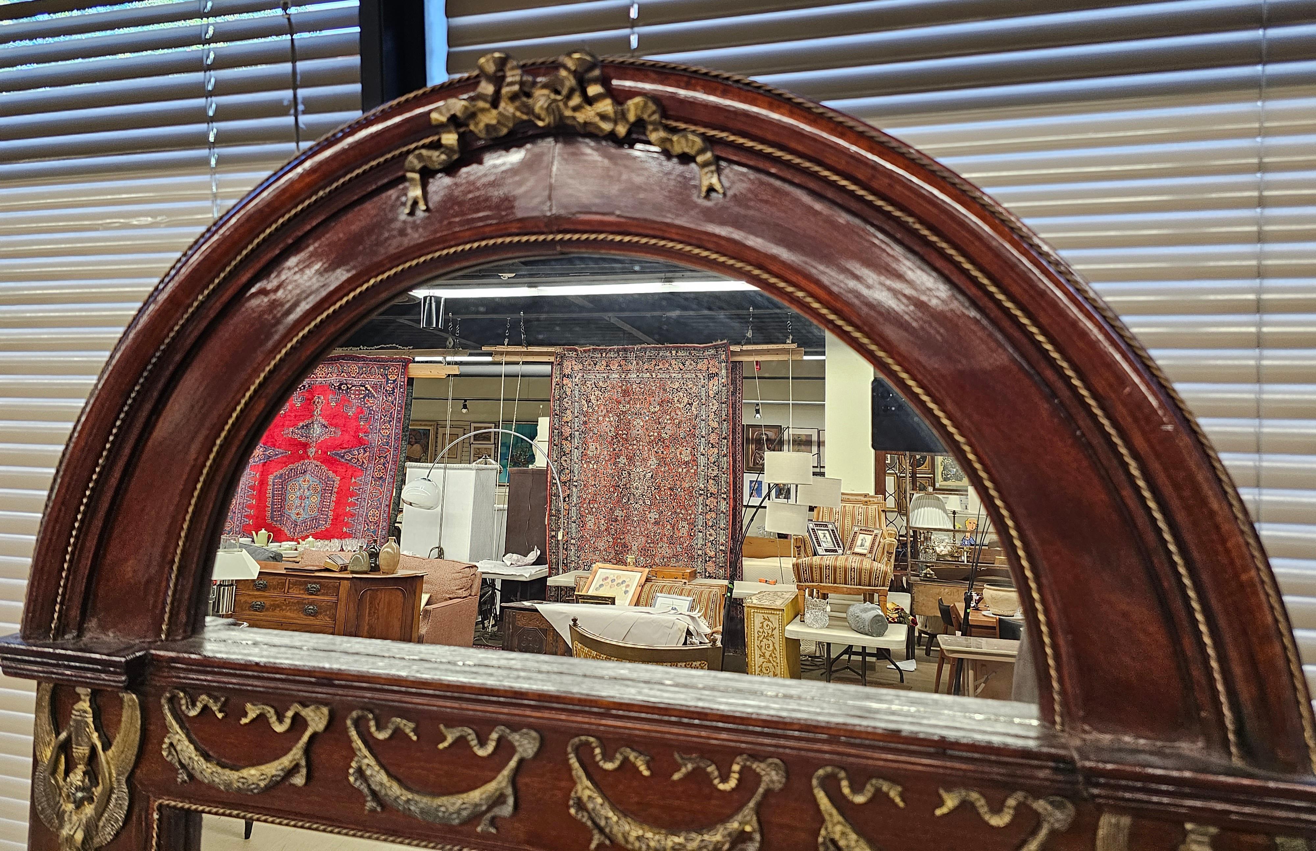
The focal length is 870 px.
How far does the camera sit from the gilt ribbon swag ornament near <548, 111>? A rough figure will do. 75cm
